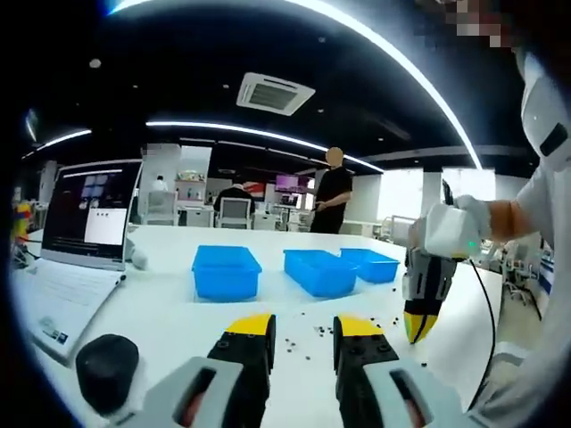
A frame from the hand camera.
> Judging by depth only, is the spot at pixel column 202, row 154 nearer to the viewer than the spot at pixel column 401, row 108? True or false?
false
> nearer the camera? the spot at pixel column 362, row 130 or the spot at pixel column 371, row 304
the spot at pixel column 371, row 304
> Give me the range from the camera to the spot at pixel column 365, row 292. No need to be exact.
about 0.4 m
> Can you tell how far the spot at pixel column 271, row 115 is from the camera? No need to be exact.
about 2.9 m
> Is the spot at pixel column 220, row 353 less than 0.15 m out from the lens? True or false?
true
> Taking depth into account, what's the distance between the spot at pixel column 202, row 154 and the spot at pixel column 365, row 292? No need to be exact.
about 4.2 m
